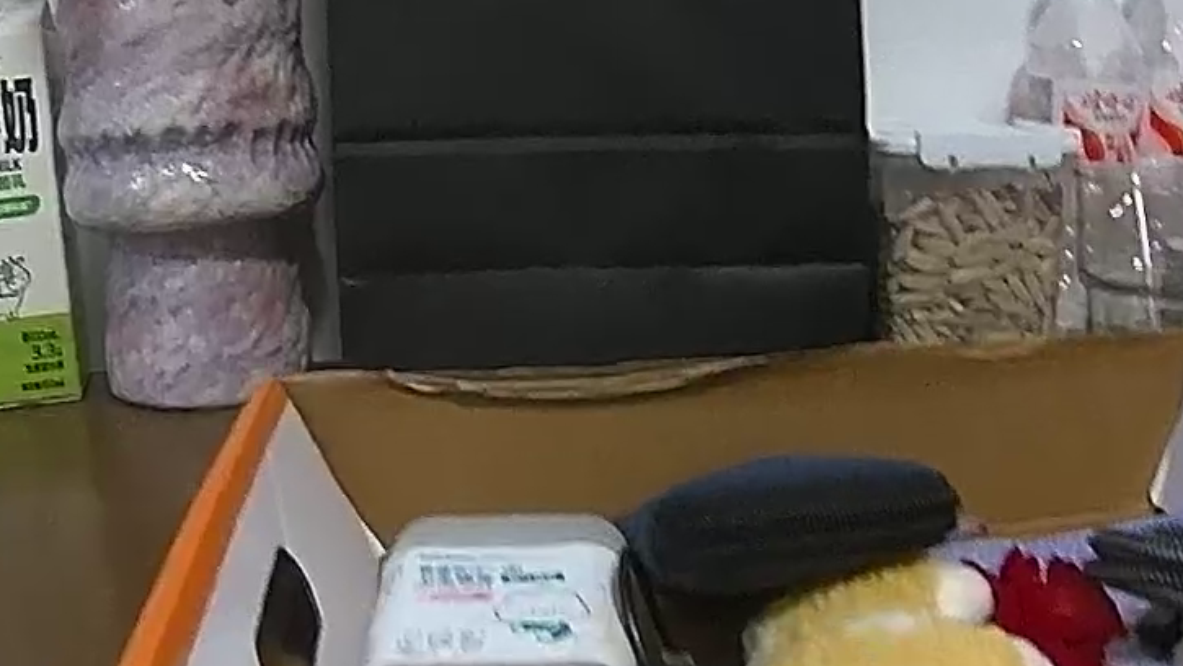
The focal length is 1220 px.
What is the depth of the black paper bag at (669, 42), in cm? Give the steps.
Real size ~ 26.2 cm
Opposite edges: (318, 57), (863, 34)
Apparent size = sqrt((863 - 318)**2 + (57 - 34)**2) = 545 px
Depth = focal length * real size / apparent size = 1220 * 26.2 / 545 = 58.6 cm
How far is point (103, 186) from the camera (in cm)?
57.8
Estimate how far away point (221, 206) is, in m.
0.580
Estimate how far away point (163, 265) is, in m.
0.602
